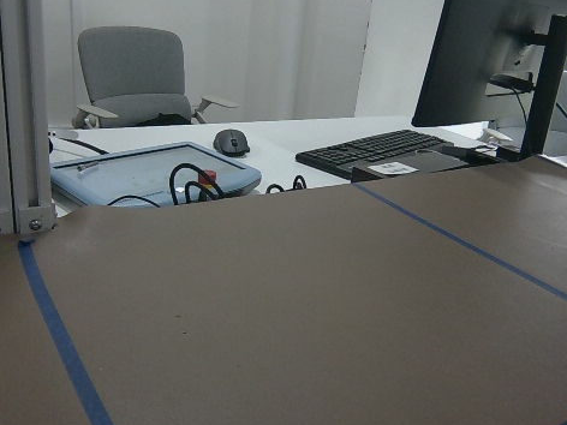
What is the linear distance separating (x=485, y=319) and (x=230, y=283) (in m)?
0.21

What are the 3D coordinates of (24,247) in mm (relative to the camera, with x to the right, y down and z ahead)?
(-216, 30, 467)

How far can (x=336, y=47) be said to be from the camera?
2188 mm

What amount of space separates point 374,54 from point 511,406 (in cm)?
193.7

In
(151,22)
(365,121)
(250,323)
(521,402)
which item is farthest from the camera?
(151,22)

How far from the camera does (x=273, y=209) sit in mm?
607

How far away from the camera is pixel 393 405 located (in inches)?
13.32

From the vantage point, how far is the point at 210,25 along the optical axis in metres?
2.42

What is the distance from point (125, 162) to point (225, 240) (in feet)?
1.48

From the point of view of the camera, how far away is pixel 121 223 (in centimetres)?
53.2

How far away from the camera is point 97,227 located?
0.52 meters

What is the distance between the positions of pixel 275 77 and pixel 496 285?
207.2 cm

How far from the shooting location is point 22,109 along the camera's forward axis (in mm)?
449

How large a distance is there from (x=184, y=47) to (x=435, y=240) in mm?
2052

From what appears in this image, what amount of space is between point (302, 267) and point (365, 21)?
1772mm

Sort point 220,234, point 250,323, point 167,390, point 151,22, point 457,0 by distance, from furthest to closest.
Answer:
1. point 151,22
2. point 457,0
3. point 220,234
4. point 250,323
5. point 167,390

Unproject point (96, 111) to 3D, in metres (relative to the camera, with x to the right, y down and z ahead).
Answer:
(-0.605, -0.329, 1.810)

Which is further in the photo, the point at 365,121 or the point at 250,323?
the point at 365,121

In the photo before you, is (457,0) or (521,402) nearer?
(521,402)

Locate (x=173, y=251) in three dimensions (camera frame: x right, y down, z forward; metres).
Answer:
(-0.097, 0.034, 0.492)

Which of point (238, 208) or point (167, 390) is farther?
point (238, 208)

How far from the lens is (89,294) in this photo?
0.41 meters

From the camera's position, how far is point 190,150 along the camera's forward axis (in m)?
1.00
